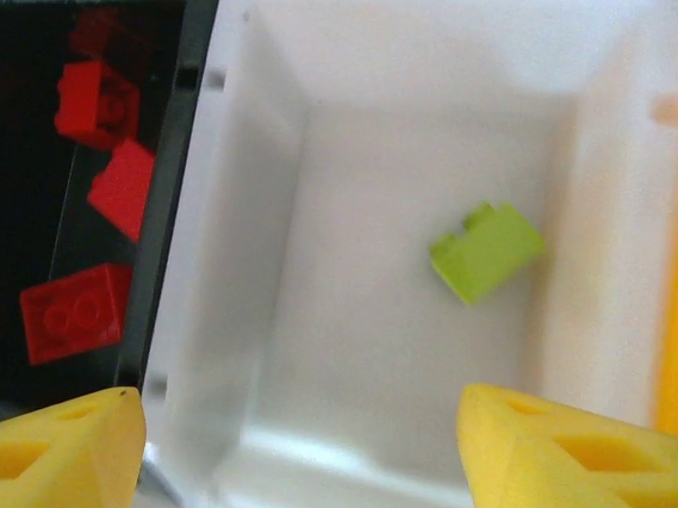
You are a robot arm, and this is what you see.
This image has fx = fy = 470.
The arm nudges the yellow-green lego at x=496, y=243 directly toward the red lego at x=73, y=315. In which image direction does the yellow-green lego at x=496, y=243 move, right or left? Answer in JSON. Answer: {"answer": "left"}
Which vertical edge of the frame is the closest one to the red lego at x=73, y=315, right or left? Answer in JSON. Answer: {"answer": "left"}
